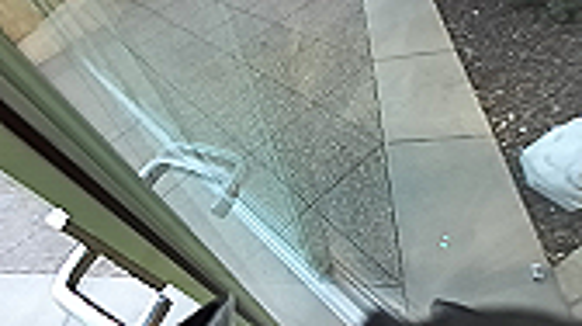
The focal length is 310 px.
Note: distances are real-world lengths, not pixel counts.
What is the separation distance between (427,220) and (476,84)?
0.783 metres

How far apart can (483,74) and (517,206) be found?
28.49 inches

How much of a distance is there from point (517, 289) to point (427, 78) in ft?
3.441

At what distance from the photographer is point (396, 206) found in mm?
1267

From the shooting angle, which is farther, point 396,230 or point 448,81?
point 448,81

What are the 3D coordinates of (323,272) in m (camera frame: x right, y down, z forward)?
(0.129, 0.417, 1.205)

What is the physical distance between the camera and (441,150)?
1372 mm

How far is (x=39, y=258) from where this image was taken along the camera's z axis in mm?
1663

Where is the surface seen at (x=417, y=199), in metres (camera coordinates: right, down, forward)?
(0.517, 0.144, 1.272)

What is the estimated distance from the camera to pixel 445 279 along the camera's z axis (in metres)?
1.092

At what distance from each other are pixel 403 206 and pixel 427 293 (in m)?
0.333

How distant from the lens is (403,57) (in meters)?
1.742

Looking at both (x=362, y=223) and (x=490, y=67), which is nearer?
(x=362, y=223)

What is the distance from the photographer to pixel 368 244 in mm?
1157

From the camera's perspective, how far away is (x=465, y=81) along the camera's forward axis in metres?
1.556

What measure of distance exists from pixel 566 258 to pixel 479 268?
0.274 m

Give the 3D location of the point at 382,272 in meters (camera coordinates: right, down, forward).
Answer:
(0.340, 0.398, 1.150)

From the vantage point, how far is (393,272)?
114.1cm

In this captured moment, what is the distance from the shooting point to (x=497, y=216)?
3.833ft

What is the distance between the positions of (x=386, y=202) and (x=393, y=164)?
203 mm
